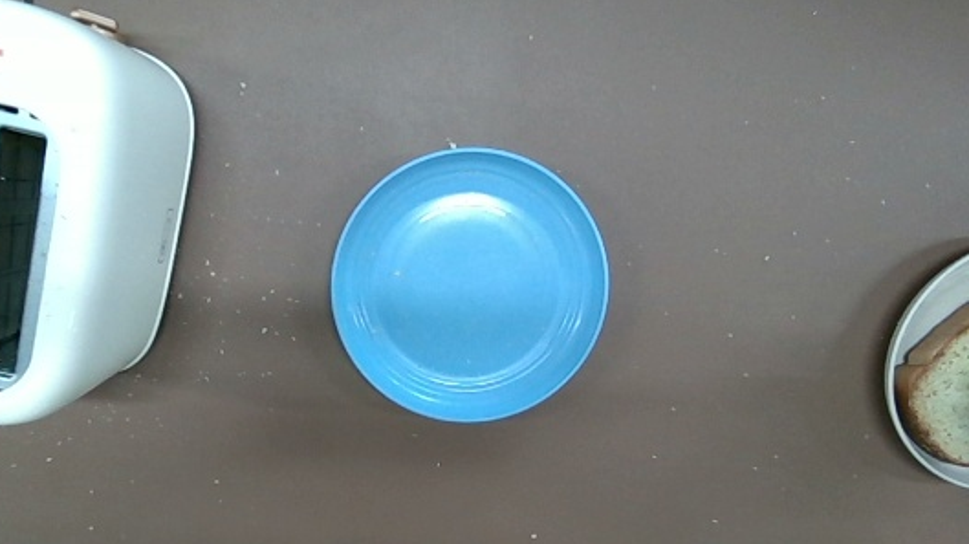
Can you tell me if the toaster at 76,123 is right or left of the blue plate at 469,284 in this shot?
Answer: Left.
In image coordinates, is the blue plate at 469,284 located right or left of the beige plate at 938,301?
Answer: Left.
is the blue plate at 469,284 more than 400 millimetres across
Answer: Nope.
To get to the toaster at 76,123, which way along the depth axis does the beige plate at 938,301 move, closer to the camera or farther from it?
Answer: Closer.
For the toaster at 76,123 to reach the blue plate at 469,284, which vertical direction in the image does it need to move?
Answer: Down.
